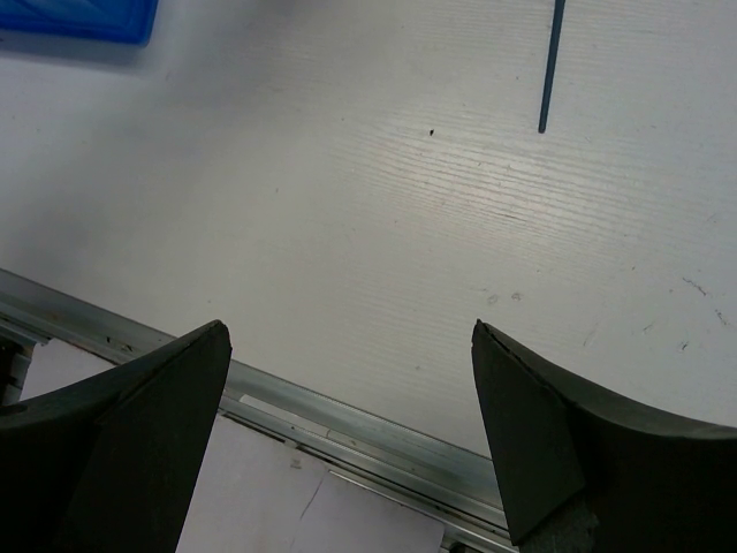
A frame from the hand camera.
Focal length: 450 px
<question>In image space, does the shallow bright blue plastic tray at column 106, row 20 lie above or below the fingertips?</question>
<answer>In the frame, the shallow bright blue plastic tray at column 106, row 20 is above the fingertips.</answer>
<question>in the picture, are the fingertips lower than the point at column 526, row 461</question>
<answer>No.</answer>
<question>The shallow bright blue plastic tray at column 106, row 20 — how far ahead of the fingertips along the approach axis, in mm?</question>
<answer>Approximately 297 mm.</answer>
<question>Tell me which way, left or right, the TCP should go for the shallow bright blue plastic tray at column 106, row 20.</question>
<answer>Should be left.</answer>
